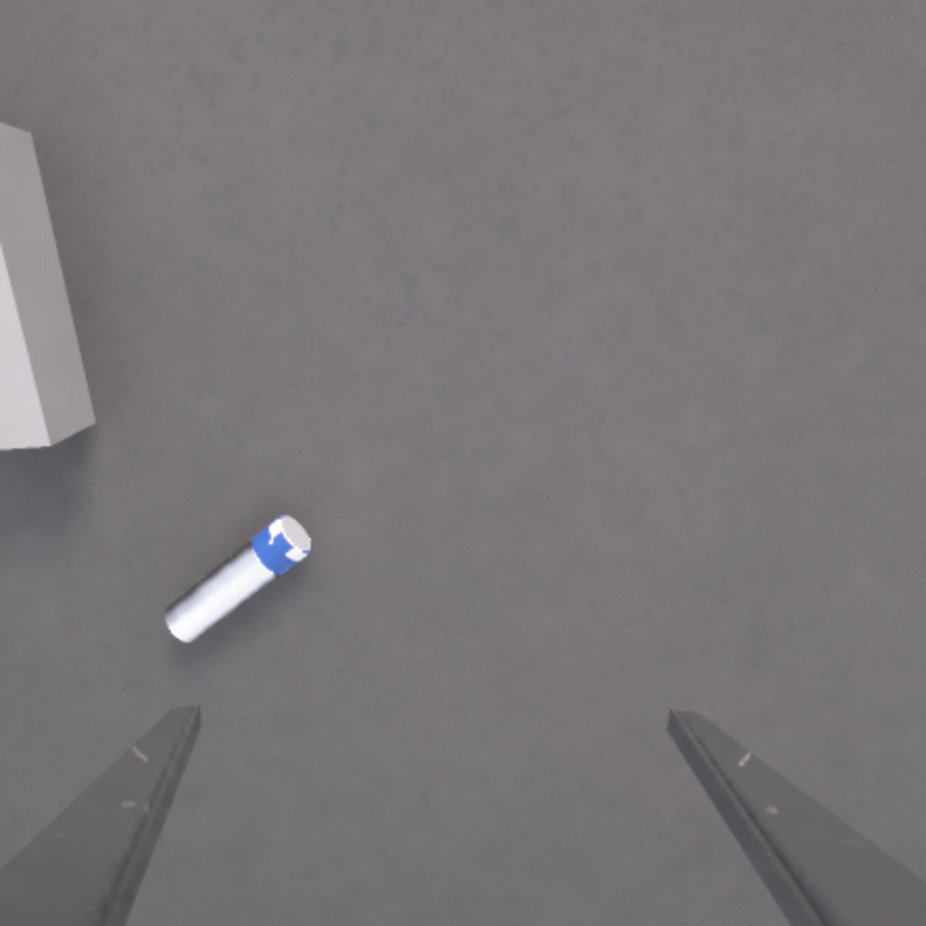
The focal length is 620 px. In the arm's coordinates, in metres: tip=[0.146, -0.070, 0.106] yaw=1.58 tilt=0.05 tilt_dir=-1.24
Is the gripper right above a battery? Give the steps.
Battery: at (238, 578)
Where the gripper would land: (421, 501)
Error right in the image ≈ -0.054 m
Error up in the image ≈ -0.020 m
Image right, in the arm's axes = (cos(yaw), sin(yaw)) = (cos(1.58), sin(1.58)) = (-0.009, 1.000)
Image up, in the arm's axes = (-sin(yaw), cos(yaw)) = (-1.000, -0.009)
Move = error right * image right + error up * image up = -0.054 * (-0.009, 1.000) + (-0.020) * (-1.000, -0.009) = (0.020, -0.054) m
Goal = tip + move = (0.146, -0.070) + (0.020, -0.054) = (0.166, -0.124) m
Distance to move = sqrt(0.020^2 + (-0.054)^2) = 0.058 m
Lined up (within 0.02 m)? 0.058 >= 0.02, so no
